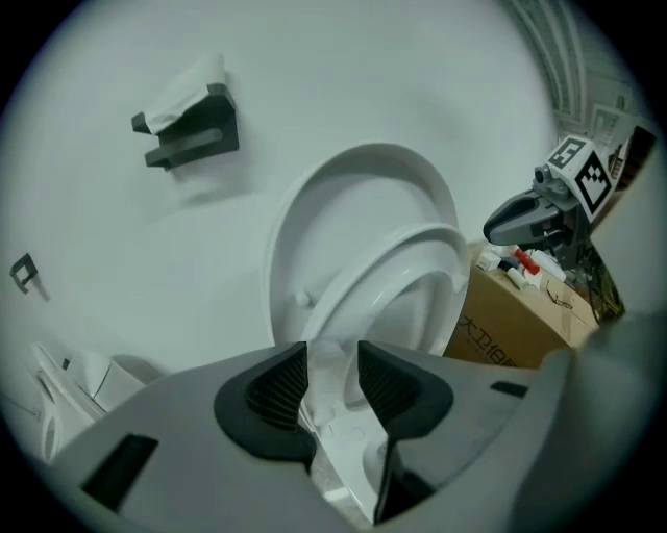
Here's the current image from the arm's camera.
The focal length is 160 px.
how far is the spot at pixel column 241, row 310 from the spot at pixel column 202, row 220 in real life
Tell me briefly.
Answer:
Looks like 28.7cm.
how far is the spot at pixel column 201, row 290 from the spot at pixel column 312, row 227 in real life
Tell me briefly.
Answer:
Looks like 40.4cm.
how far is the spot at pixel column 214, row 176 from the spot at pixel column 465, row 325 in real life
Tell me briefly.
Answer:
Looks like 101.1cm.
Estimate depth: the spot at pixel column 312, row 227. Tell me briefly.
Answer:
Its depth is about 17.5cm.
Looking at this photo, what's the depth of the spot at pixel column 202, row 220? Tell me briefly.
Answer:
It's about 28.3cm away.
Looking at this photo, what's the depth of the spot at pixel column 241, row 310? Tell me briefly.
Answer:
Roughly 43.9cm from the viewpoint.
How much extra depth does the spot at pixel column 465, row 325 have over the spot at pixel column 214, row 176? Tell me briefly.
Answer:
By about 32.3cm.
